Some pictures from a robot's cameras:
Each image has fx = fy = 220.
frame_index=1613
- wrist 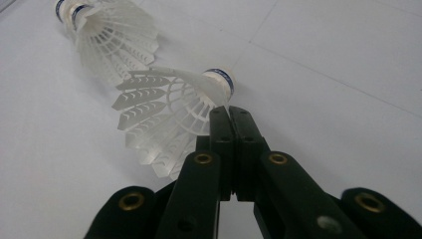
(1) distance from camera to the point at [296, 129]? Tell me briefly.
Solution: Estimated at 166 mm.
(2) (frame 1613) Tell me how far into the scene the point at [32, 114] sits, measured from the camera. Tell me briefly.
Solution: Around 182 mm.
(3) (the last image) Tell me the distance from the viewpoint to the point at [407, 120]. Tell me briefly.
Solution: Roughly 166 mm from the viewpoint.
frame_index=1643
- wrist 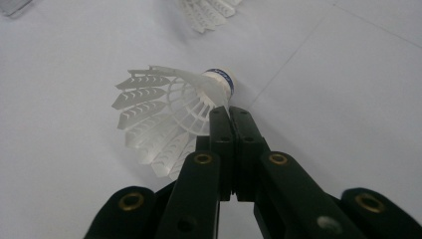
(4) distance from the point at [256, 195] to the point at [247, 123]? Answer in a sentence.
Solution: The distance is about 31 mm.
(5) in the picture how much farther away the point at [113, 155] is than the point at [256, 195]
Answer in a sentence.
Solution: It's 84 mm deeper.
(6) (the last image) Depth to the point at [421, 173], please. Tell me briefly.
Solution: About 143 mm.
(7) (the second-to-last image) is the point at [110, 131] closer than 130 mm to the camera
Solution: No.
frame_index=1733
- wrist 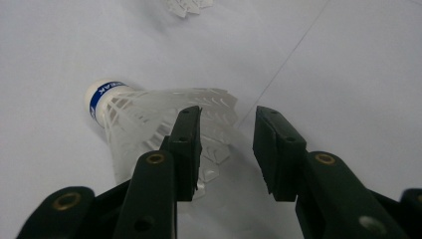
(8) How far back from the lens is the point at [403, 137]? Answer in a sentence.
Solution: The camera is 116 mm from the point at [403, 137].
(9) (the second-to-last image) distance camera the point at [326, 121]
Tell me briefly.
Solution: Roughly 159 mm from the viewpoint.
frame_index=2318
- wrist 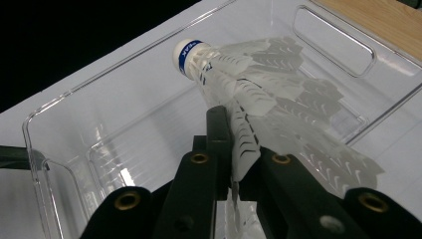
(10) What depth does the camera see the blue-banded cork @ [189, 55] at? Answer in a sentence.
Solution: It's about 173 mm away.
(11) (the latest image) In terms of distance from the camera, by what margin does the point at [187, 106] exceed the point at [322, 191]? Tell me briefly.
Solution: Something like 188 mm.
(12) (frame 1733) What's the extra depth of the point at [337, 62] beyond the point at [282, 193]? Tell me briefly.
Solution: About 59 mm further away.
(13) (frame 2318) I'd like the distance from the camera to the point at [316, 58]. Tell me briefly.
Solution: 252 mm, roughly.
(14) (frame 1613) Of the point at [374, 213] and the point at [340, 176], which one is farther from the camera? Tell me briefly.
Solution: The point at [340, 176], I'd say.
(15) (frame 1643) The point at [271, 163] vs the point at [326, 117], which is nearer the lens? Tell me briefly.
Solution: Closer: the point at [271, 163]
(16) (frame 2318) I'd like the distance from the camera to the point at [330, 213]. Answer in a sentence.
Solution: It's 51 mm away.
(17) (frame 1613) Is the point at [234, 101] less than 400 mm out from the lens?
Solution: Yes.
